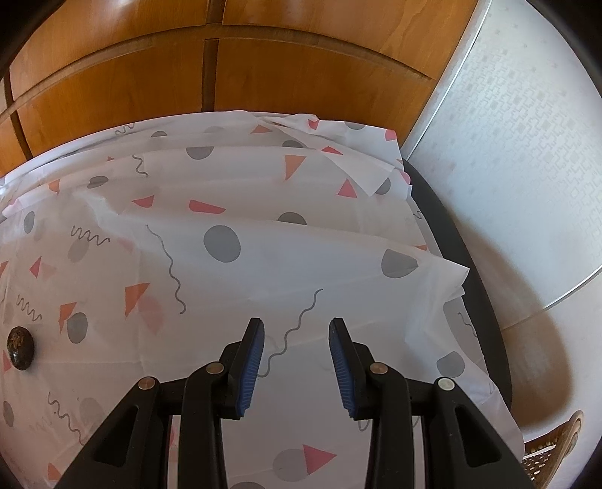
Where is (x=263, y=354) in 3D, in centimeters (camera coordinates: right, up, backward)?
(-2.5, -7.0, -16.4)

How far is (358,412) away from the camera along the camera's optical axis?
0.204 ft

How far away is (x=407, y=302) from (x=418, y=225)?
0.16m

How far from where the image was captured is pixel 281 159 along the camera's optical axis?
0.798 feet

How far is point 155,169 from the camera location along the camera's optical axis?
204 millimetres

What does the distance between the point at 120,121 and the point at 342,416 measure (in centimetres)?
46.8

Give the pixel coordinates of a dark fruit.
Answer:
(21,348)

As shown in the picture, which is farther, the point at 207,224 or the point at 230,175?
the point at 230,175

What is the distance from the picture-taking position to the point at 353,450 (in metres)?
0.14

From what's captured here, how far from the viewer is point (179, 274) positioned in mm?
182

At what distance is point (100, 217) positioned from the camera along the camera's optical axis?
0.18 metres

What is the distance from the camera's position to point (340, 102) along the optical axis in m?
0.32

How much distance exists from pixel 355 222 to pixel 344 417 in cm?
19.9

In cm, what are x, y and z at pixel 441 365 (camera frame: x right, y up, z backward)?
(13.1, -9.4, -16.4)

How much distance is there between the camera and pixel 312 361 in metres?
0.17

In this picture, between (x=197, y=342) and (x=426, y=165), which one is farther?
(x=426, y=165)

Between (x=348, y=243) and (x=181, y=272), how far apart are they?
0.14 m

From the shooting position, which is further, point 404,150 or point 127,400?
point 404,150
